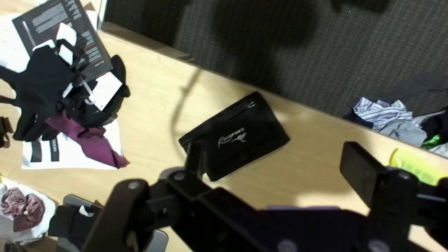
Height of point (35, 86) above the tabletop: 2 inches
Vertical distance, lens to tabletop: 17 inches
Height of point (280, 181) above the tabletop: 0 inches
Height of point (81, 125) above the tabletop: 2 inches
